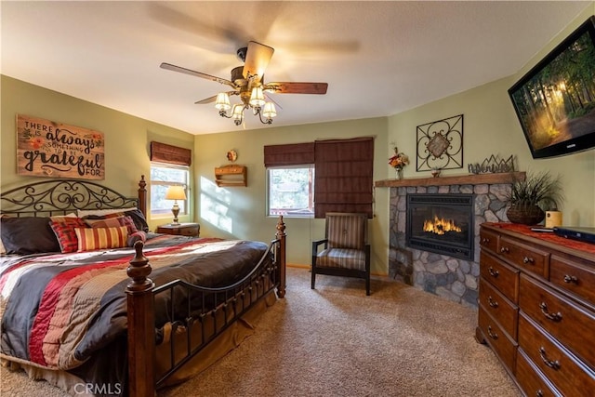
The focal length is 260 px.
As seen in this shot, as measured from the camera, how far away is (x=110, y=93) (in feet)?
10.1

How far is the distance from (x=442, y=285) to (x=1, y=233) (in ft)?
15.0

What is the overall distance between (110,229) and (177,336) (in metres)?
1.64

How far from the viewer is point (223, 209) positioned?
16.1 feet

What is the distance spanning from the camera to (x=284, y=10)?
170 centimetres

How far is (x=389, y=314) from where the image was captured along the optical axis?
2.71 meters

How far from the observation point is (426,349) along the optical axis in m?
2.11

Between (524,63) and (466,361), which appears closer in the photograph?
(466,361)

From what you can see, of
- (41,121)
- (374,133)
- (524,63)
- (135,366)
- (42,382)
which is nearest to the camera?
(135,366)

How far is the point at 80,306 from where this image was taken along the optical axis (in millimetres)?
1504

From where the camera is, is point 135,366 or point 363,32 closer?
point 135,366

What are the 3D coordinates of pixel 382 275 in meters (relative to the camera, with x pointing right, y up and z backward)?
(1.32, -1.20, -4.04)

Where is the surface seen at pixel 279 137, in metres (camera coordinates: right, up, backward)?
(-0.32, 1.08, -4.55)

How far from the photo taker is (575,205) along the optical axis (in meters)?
1.95

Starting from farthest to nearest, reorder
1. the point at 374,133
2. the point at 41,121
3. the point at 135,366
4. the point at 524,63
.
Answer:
1. the point at 374,133
2. the point at 41,121
3. the point at 524,63
4. the point at 135,366

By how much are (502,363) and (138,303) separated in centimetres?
237

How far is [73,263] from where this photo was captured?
6.48 ft

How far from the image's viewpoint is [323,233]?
433 centimetres

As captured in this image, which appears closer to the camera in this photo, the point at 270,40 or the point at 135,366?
the point at 135,366

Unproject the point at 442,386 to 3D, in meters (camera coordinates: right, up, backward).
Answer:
(0.95, -1.23, -1.70)

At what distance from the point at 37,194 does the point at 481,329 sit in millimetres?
4624

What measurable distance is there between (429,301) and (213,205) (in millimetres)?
3863

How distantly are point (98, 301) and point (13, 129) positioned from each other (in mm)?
2500
